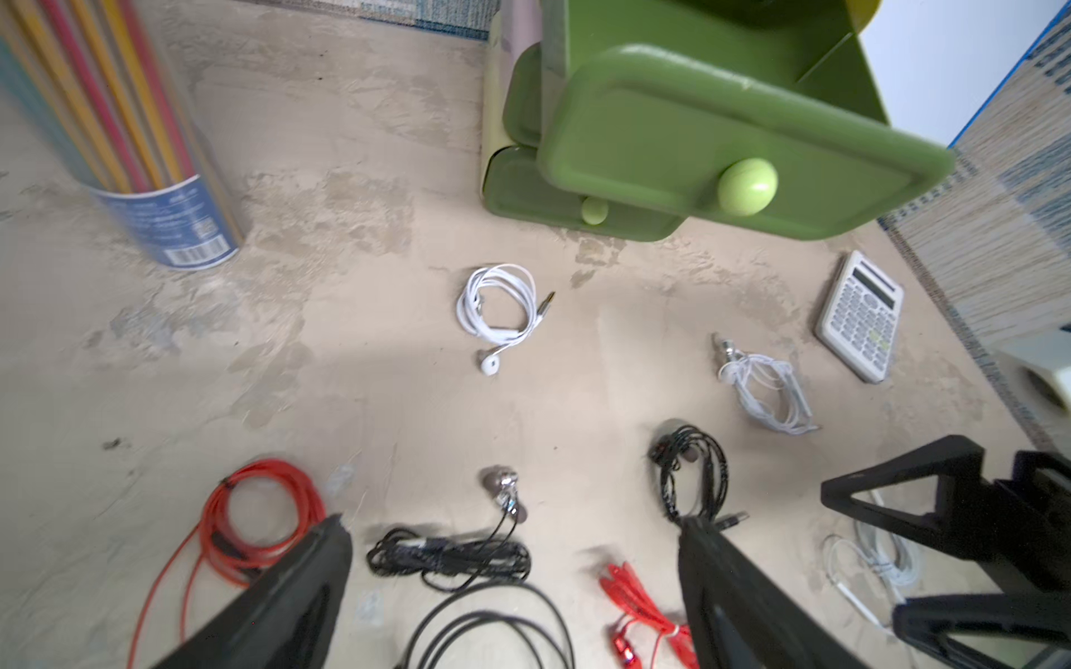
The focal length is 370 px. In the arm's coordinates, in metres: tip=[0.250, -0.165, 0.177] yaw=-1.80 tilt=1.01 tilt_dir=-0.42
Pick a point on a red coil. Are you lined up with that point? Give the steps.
Red coil: pixel (261, 520)
Spot straight below the gripper: (446, 546)
Gap right in the image ≈ -0.103 m
Gap up in the image ≈ 0.012 m
Image right, in the arm's axes = (cos(yaw), sin(yaw)) = (cos(-1.80), sin(-1.80)) = (-0.227, -0.974)
Image up, in the arm's axes = (-sin(yaw), cos(yaw)) = (0.974, -0.227)
Move = gap right * image right + gap up * image up = -0.103 * (-0.227, -0.974) + 0.012 * (0.974, -0.227) = (0.035, 0.098) m
Goal = tip + move = (0.250, -0.165) + (0.035, 0.098) = (0.285, -0.067) m
Distance to move = sqrt(0.035^2 + 0.098^2) = 0.104 m
Lined up (within 0.02 m)? 0.104 >= 0.02, so no
